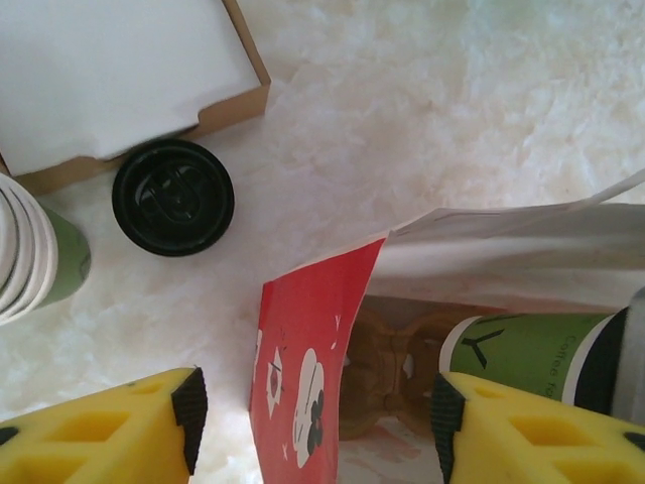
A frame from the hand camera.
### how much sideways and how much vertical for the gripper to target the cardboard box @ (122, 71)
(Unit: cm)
Left: 15.5 centimetres and up: 5.9 centimetres

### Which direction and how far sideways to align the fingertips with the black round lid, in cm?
Left: 11.7 centimetres

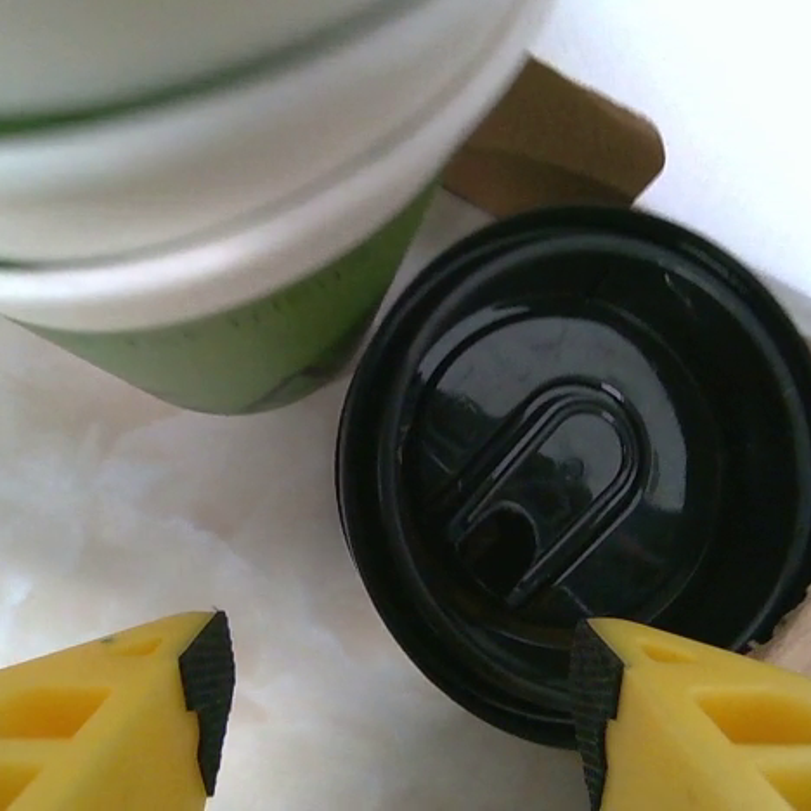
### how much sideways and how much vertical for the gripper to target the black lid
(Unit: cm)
Right: 3.6 centimetres and up: 0.3 centimetres

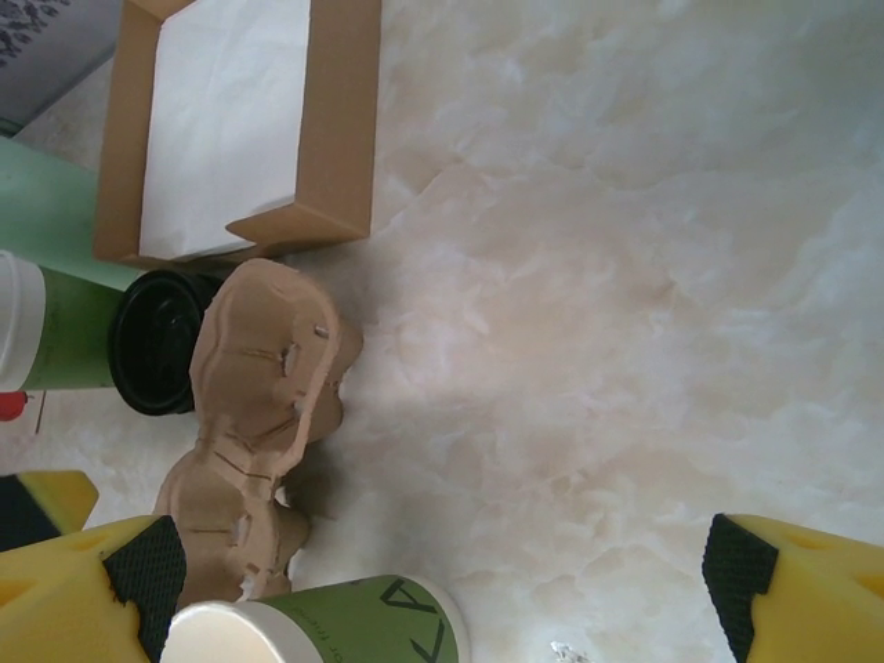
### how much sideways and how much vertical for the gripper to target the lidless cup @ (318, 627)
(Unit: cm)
Left: 4.2 centimetres and down: 9.5 centimetres

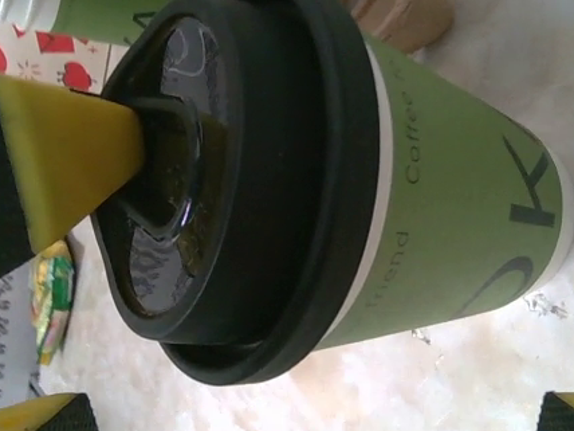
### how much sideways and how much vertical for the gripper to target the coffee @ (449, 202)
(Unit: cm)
Right: 2.6 centimetres and up: 3.1 centimetres

